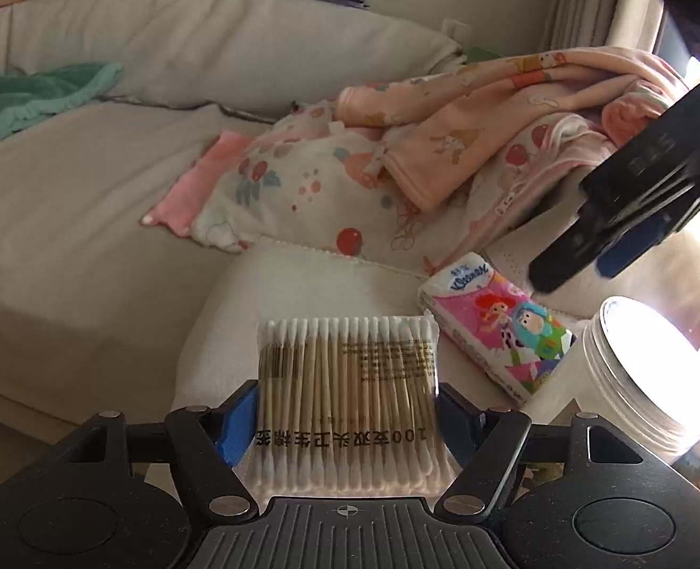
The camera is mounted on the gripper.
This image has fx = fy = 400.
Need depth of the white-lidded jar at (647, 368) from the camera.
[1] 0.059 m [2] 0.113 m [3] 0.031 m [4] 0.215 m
[2] 0.113 m
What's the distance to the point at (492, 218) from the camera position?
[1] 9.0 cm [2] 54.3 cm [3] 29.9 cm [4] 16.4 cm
[3] 29.9 cm
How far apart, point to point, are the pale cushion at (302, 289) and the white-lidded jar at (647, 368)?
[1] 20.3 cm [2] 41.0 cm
[1] 20.3 cm
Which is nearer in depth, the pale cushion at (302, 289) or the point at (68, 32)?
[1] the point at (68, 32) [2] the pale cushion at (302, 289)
[2] the pale cushion at (302, 289)
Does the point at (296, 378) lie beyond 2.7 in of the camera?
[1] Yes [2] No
[1] Yes
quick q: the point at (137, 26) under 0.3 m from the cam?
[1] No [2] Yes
[1] No
